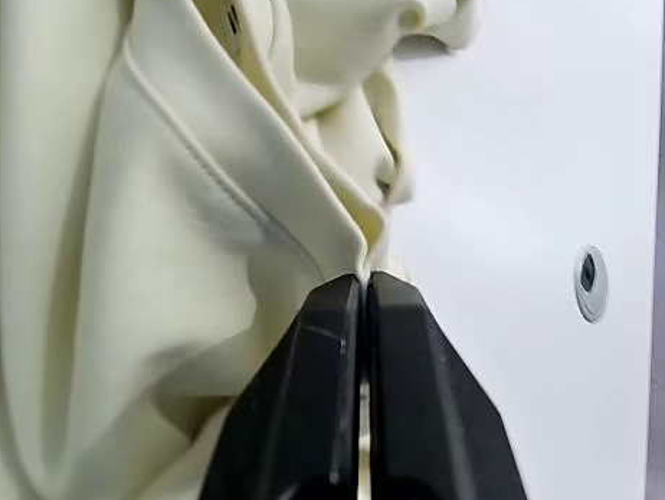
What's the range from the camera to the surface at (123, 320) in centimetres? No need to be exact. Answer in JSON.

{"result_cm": 10}

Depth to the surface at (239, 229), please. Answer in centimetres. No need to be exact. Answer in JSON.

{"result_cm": 11}

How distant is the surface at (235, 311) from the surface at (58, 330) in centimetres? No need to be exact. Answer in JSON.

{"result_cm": 4}

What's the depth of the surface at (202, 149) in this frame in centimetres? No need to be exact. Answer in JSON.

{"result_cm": 10}

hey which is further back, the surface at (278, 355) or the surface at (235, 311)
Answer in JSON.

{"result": "surface at (235, 311)"}

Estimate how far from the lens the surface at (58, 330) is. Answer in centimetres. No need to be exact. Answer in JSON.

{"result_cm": 10}

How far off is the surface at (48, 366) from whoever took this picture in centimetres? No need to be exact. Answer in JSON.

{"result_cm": 10}

